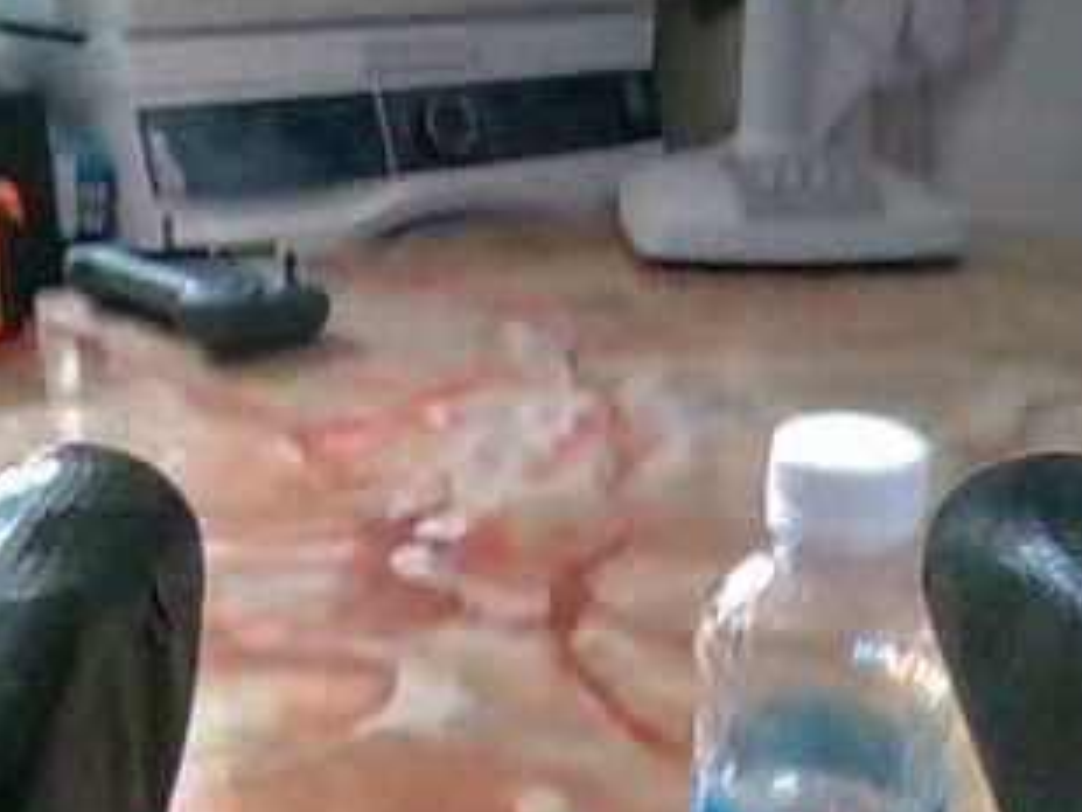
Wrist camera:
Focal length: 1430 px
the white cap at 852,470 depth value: 26.8 cm
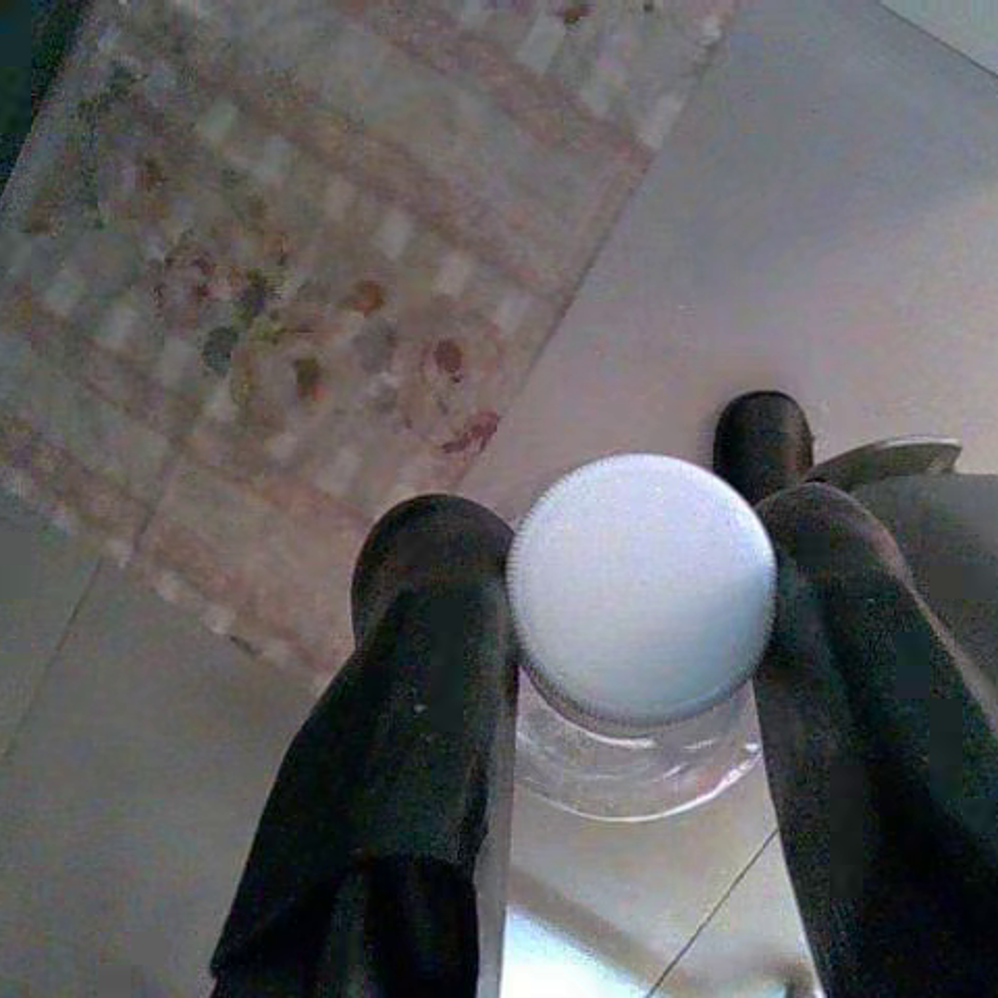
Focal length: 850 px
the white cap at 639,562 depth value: 8.5 cm
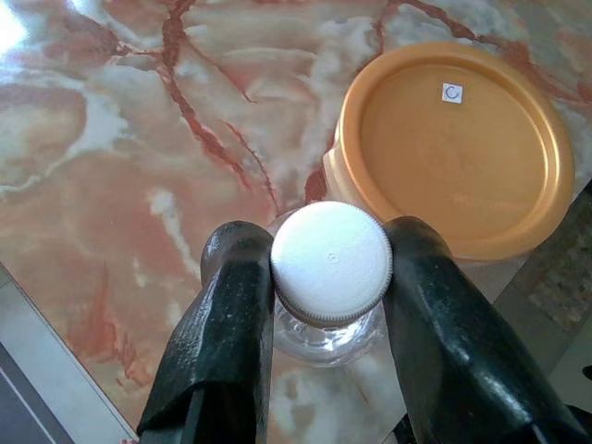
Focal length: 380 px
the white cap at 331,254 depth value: 8.6 cm
